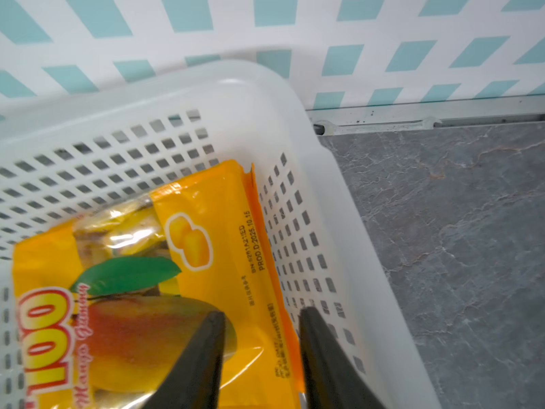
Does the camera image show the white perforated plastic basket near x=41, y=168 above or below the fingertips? Above
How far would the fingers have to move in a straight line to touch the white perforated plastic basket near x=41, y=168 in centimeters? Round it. Around 16 cm
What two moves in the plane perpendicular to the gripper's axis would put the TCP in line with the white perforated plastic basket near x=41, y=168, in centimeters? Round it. Left 14 cm and up 4 cm
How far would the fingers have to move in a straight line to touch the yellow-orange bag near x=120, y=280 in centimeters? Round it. Around 9 cm
